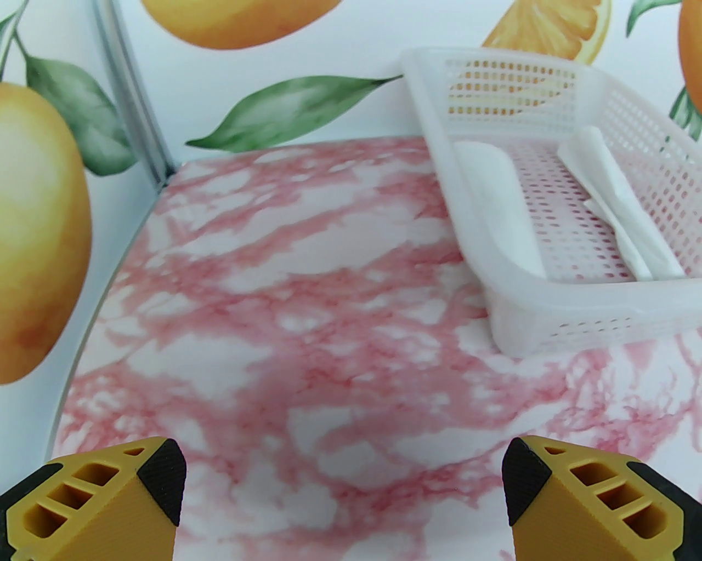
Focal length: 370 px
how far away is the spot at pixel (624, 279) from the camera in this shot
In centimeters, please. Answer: That's 22.4 cm.
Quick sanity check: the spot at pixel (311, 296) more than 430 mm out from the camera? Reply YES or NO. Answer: NO.
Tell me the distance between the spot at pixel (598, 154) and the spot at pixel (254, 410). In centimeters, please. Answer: Looks like 34.5 cm.
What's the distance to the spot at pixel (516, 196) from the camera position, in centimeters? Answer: It's roughly 25.2 cm from the lens.
